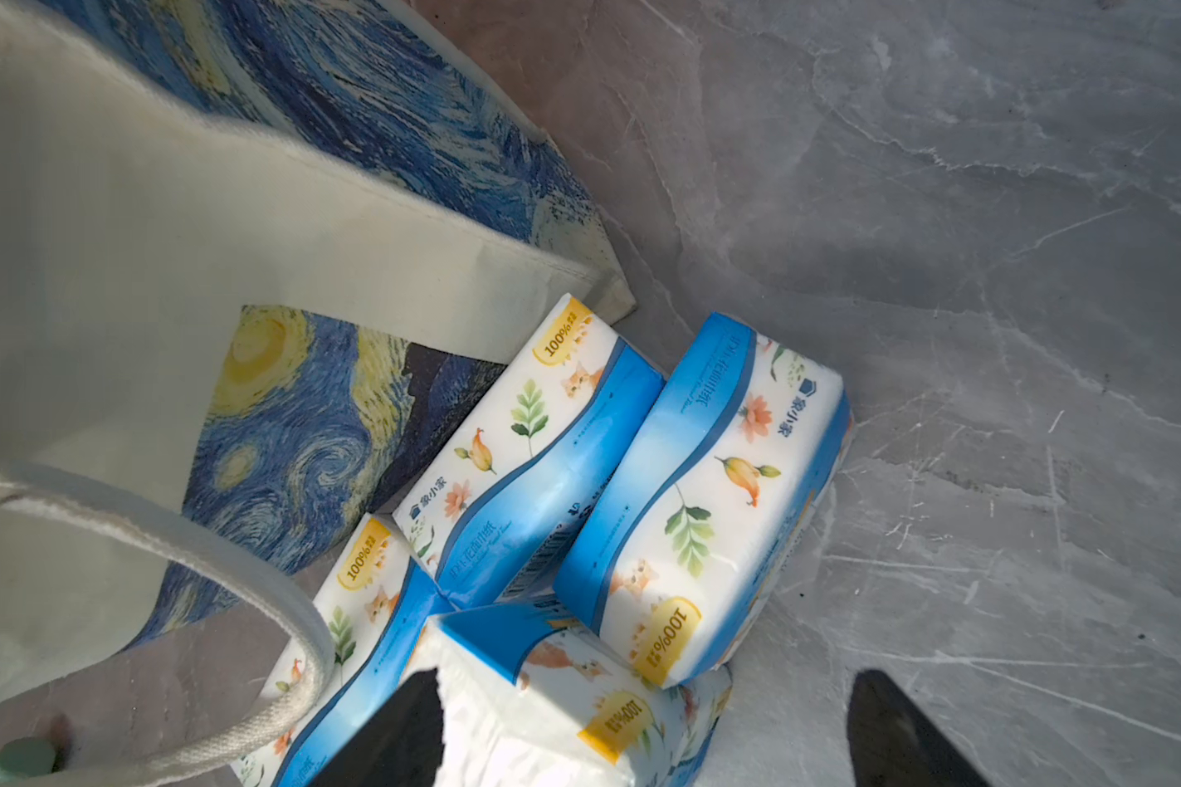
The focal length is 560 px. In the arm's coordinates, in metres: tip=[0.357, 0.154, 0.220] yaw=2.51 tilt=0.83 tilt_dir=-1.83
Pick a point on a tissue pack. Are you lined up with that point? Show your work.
Tissue pack: pixel (688, 538)
Going straight down, the gripper lands at: (798, 613)
Error right in the image ≈ -0.029 m
Error up in the image ≈ 0.031 m
Image right, in the arm's axes = (cos(yaw), sin(yaw)) = (cos(2.51), sin(2.51)) = (-0.807, 0.590)
Image up, in the arm's axes = (-sin(yaw), cos(yaw)) = (-0.590, -0.807)
Move = error right × image right + error up × image up = -0.029 × (-0.807, 0.590) + 0.031 × (-0.590, -0.807) = (0.005, -0.042) m
New position = tip + move = (0.357, 0.154) + (0.005, -0.042) = (0.362, 0.112) m
Length of the move = √(0.005² + (-0.042)²) = 0.042 m
Lined up (within 0.02 m)? 0.042 ≥ 0.02, so no
